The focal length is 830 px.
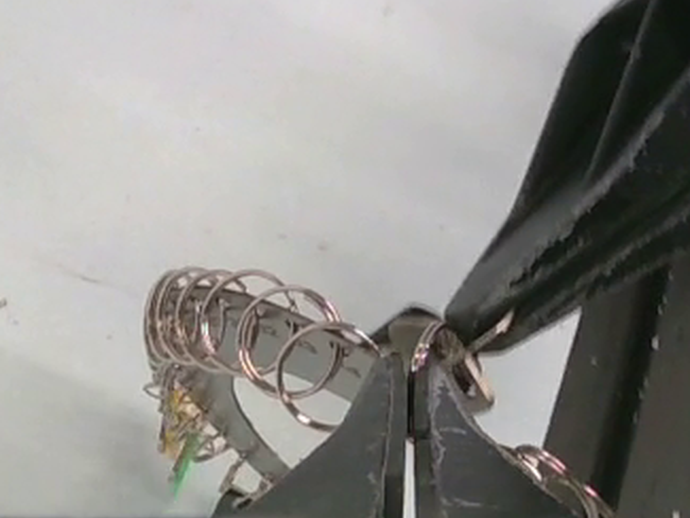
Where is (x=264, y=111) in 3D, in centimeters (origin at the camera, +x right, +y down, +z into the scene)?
(-4.1, -7.7, 44.3)

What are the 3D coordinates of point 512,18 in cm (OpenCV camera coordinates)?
(10.5, -15.0, 51.2)

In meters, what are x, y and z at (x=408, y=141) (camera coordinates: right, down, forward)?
(0.035, -0.064, 0.453)

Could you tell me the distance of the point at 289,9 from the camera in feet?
1.567

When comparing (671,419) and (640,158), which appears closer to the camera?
(640,158)

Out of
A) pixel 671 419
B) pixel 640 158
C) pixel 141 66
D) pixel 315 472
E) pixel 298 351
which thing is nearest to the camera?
pixel 315 472

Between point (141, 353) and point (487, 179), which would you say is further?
point (487, 179)

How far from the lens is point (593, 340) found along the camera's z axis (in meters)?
0.425

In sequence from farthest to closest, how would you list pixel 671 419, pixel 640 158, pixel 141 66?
pixel 141 66, pixel 671 419, pixel 640 158

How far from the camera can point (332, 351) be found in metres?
0.187

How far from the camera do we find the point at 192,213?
408mm

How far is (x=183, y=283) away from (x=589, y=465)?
0.261 meters

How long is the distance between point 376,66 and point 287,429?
21.5cm

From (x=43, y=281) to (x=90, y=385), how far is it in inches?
2.09

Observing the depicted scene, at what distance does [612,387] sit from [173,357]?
0.897ft

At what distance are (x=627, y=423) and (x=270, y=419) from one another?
17.7 cm

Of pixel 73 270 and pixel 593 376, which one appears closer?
pixel 73 270

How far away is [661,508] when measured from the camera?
0.382 m

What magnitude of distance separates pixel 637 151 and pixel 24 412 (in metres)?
0.290

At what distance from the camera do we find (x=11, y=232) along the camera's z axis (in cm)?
38.6

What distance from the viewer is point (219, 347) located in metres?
0.200

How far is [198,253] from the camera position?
39.8 cm

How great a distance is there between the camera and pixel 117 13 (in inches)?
17.83
